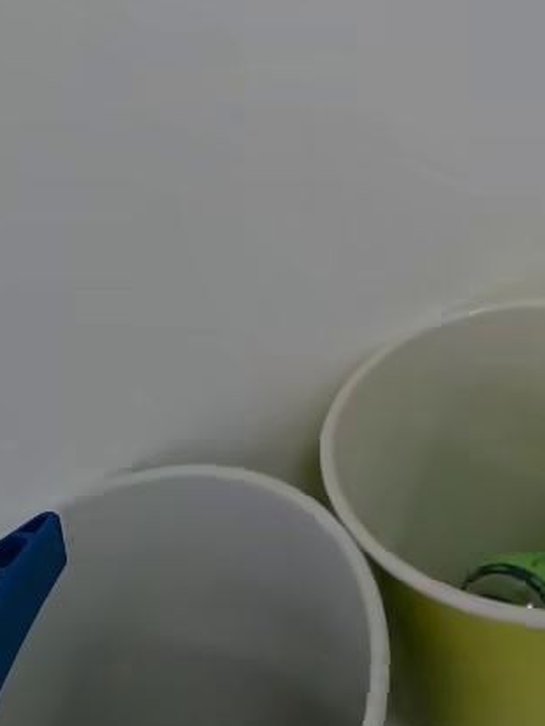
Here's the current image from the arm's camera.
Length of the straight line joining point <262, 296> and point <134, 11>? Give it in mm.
Somewhere around 135 millimeters.
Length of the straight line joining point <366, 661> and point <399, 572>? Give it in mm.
Somewhere around 43 millimeters.
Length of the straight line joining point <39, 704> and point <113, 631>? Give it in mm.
Somewhere around 44 millimeters.
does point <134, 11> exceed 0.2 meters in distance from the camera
yep
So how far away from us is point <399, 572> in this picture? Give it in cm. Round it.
I'd say 26 centimeters.
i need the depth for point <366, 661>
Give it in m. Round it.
Close to 0.28 meters.
